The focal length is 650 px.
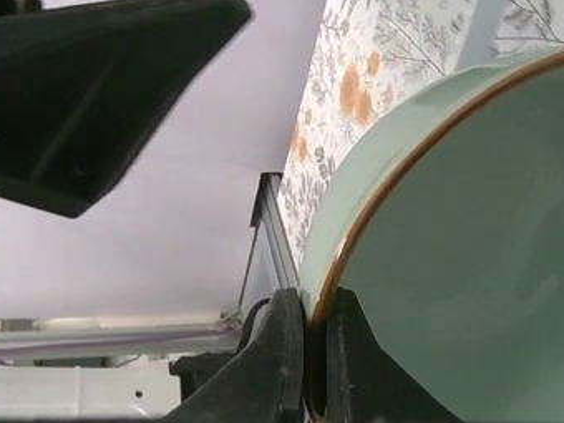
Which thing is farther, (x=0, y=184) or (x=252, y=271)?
(x=252, y=271)

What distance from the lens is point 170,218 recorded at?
0.875 meters

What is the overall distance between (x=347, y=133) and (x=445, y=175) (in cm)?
42.4

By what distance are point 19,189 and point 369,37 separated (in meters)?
0.404

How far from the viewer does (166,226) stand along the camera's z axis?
0.883m

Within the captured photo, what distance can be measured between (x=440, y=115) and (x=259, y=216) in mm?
783

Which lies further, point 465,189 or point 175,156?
point 175,156

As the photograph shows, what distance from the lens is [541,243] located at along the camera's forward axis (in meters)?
0.180

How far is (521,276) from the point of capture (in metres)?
0.184

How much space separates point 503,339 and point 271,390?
0.389ft

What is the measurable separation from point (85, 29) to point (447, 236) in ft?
0.360

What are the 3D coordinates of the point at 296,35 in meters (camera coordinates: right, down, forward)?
(0.016, -0.195, 0.725)

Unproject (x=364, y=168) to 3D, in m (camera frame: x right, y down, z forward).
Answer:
(0.016, -0.009, 0.130)

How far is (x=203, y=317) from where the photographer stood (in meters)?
1.018

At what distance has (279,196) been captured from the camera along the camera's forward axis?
804 millimetres

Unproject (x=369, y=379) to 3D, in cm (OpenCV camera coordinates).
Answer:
(1.2, 2.4, 9.1)

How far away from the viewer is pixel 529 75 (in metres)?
0.116

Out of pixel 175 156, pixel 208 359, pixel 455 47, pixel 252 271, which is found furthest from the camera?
pixel 252 271

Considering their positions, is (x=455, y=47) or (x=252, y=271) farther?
(x=252, y=271)

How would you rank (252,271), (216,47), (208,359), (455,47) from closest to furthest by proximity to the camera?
(216,47)
(455,47)
(208,359)
(252,271)

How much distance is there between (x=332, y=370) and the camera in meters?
0.098

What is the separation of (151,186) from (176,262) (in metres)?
0.146

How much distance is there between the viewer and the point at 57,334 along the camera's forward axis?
3.053 ft
